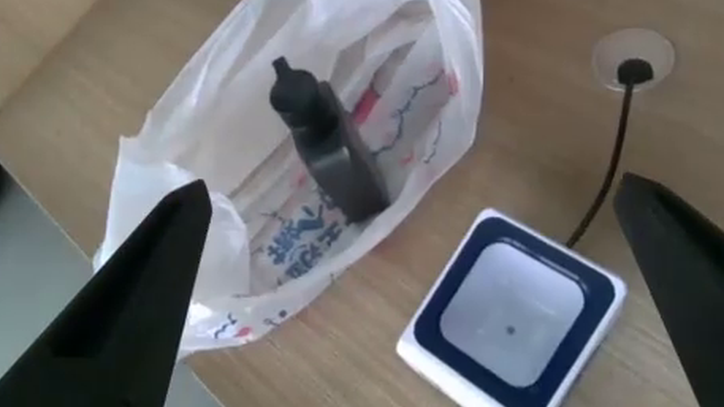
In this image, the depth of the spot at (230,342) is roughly 38.8 cm.
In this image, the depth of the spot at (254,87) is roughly 43.9 cm.
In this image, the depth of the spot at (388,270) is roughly 40.5 cm.
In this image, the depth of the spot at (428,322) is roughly 32.1 cm.
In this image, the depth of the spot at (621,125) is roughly 40.3 cm.
